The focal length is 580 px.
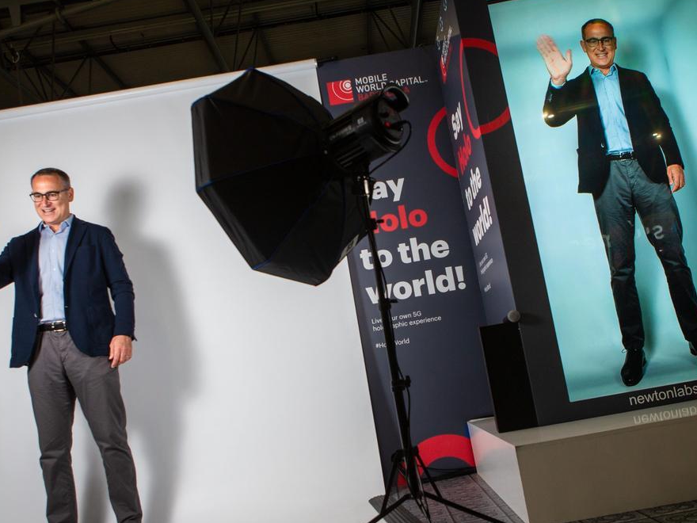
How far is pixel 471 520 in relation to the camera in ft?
7.03

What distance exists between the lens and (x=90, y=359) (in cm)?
248

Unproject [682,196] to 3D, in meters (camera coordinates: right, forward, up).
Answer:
(1.43, 2.46, 0.28)

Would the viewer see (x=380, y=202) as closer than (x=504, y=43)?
No

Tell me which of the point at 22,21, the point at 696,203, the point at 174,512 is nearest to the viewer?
the point at 696,203

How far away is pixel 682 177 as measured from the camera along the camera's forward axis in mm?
2462

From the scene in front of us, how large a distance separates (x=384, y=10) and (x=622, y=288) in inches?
199

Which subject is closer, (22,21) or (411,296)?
(411,296)

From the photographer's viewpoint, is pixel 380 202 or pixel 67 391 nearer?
pixel 67 391

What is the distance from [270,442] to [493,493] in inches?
46.6

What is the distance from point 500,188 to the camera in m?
2.46

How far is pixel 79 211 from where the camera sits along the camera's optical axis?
3.20 metres

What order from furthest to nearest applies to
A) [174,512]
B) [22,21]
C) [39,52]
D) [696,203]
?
[39,52], [22,21], [174,512], [696,203]

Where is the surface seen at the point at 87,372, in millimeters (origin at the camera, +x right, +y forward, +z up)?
(-1114, 2469, -475)

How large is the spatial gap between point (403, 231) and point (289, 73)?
3.75ft

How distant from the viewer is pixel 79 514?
2.94 metres

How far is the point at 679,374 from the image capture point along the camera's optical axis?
234 cm

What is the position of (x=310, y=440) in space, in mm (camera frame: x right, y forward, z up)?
(-197, 3029, -938)

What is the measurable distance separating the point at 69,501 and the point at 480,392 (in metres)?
2.08

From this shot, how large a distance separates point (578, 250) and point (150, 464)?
2353 millimetres

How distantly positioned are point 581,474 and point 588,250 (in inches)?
37.4

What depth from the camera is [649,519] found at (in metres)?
1.77

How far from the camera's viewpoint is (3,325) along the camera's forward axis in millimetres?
3145
